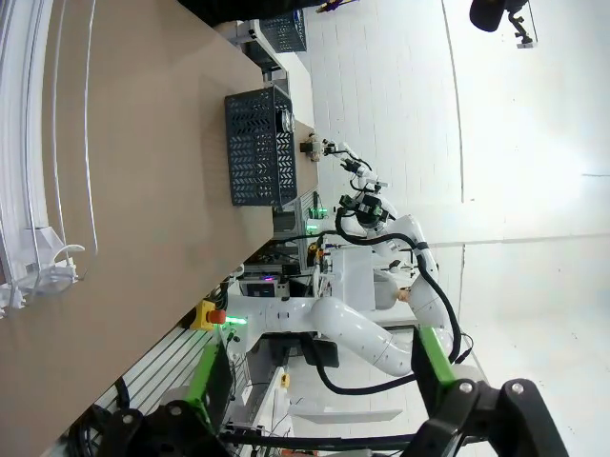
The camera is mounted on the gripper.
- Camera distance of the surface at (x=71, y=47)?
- Approx. 29.9 centimetres
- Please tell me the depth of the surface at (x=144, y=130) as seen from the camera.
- Approx. 47.2 centimetres
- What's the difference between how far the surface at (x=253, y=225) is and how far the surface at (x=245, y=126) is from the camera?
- Approx. 21.4 centimetres
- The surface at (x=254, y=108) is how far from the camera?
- Approx. 76.9 centimetres
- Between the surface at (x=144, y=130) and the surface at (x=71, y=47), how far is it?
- Approx. 18.7 centimetres
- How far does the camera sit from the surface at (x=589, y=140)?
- Approx. 340.3 centimetres
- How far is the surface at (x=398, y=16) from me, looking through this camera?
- Approx. 365.2 centimetres
